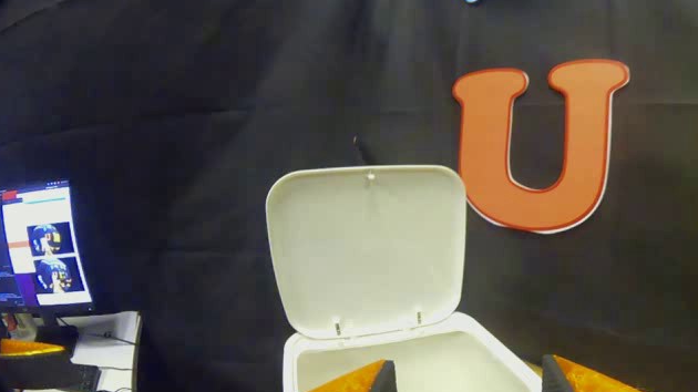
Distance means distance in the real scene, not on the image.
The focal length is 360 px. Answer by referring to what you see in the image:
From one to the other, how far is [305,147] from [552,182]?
0.50 m

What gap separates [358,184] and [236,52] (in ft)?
2.27

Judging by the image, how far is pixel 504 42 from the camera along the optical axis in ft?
1.61

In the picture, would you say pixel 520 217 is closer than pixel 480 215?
Yes

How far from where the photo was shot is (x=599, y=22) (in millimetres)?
349

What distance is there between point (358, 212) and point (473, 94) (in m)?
0.37

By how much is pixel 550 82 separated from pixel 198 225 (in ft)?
2.88

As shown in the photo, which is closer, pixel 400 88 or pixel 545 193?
pixel 545 193

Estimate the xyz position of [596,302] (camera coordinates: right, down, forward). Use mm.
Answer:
(341, 179, 392)

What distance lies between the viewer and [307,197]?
31.5cm

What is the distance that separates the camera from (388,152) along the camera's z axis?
27.50 inches

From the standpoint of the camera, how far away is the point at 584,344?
1.363 ft

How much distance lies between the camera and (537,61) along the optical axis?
441 millimetres

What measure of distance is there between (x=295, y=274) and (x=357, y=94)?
51.1cm

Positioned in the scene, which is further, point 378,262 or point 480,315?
point 480,315

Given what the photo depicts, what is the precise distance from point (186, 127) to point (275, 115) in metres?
0.32

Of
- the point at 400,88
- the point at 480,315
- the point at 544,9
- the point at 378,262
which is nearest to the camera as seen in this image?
the point at 378,262

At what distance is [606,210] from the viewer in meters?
0.38

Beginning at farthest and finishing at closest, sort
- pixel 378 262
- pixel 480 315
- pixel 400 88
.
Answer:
pixel 400 88
pixel 480 315
pixel 378 262

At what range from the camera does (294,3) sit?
2.368 ft

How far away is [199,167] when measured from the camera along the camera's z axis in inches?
34.54

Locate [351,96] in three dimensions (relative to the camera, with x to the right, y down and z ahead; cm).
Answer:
(-0.4, -23.4, 72.5)

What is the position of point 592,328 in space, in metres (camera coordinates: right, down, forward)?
(0.345, 0.230, 0.399)
